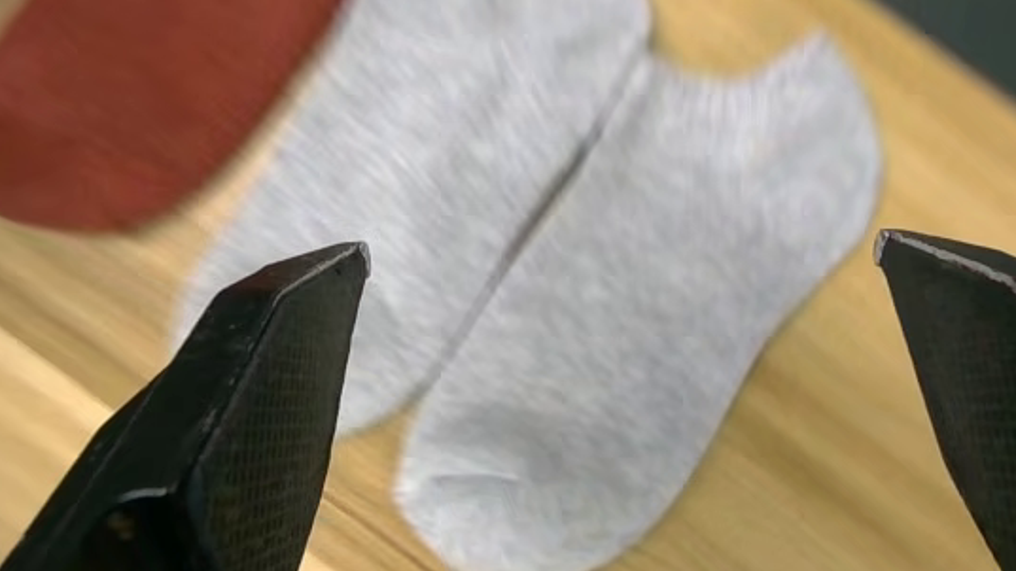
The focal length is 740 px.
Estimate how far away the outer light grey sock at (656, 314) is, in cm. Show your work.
Physical span ~ 7.8 cm
Endpoints: (534, 236), (747, 373)
Span in pixels = sqrt((747 - 534)**2 + (373 - 236)**2) = 253 px
Distance from the camera = focal length * physical span / span in pixels = 740 * 7.8 / 253 = 22.8 cm
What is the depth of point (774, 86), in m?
0.241
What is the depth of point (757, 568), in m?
0.230
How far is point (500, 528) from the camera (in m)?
0.216
